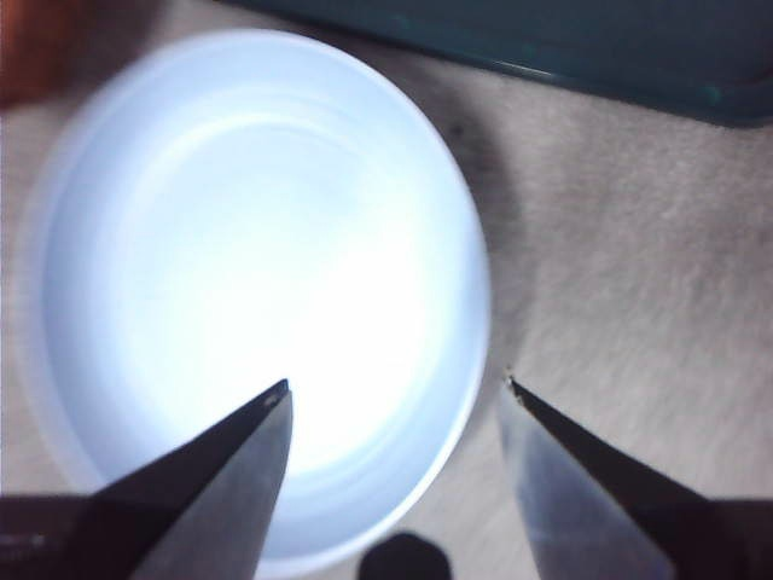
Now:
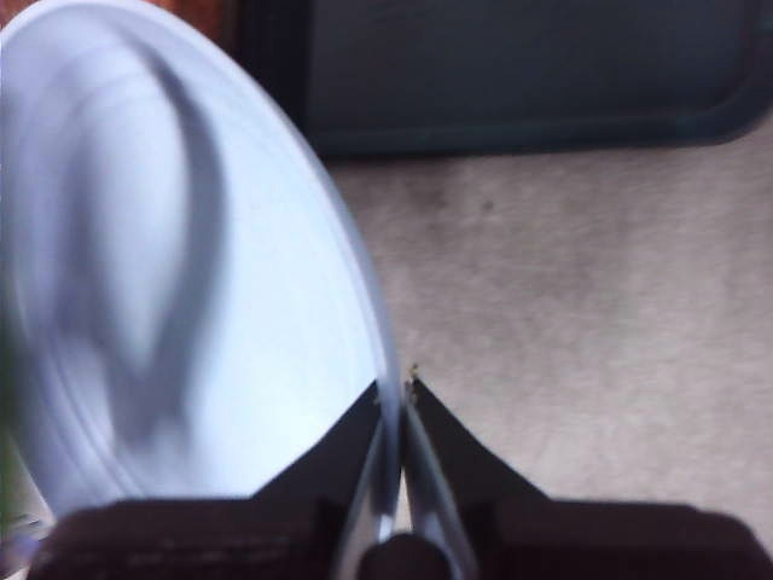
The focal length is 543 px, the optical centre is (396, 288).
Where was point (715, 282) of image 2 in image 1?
[684, 278]
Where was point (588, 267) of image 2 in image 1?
[554, 231]
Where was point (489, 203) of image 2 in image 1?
[459, 129]
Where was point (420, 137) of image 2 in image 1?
[396, 21]
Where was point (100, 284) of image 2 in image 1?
out of view
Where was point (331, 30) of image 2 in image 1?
out of view
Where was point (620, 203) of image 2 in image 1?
[609, 167]
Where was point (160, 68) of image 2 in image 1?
out of view
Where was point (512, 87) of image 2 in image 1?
out of view
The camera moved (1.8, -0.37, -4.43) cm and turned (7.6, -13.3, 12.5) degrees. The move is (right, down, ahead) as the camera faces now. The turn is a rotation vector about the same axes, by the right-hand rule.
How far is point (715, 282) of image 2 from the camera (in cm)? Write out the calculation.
In image 1: (684, 278)
Lens distortion: small
Without the rotation = (684, 278) rotated by (-7.6, 13.3, -12.5) degrees = (868, 266)
Shift in x = 868 - 715 = 153 px
Pixels from centre = 868 - 396 = 472 px
Depth = (focal length · move right - pixels from centre · move ahead) / shift = (543 · 1.8 - 472 · (-4.43)) / 153 = (977.4 - (-2090.96)) / 153 = 3068.36 / 153 = 20.1 cm
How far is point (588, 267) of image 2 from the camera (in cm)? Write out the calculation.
In image 1: (554, 231)
Lens distortion: small
Without the rotation = (554, 231) rotated by (-7.6, 13.3, -12.5) degrees = (690, 251)
Shift in x = 690 - 588 = 102 px
Pixels from centre = 690 - 396 = 294 px
Depth = (focal length · move right - pixels from centre · move ahead) / shift = (543 · 1.8 - 294 · (-4.43)) / 102 = (977.4 - (-1302.42)) / 102 = 2279.82 / 102 = 22.4 cm
